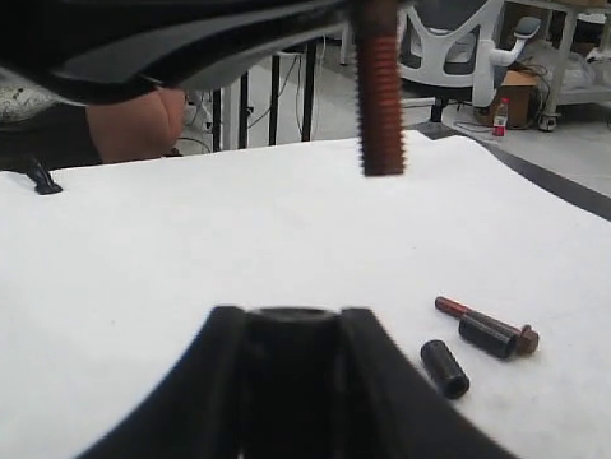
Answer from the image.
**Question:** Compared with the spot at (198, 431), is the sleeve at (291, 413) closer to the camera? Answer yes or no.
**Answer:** no

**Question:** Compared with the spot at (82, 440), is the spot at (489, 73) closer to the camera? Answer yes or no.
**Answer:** no

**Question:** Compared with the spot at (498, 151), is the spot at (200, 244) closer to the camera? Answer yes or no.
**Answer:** yes

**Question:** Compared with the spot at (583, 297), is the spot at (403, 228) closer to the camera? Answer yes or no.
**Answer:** no

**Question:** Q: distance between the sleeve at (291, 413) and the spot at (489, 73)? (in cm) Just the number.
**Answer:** 268.6

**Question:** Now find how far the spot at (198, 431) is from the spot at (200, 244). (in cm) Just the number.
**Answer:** 46.0

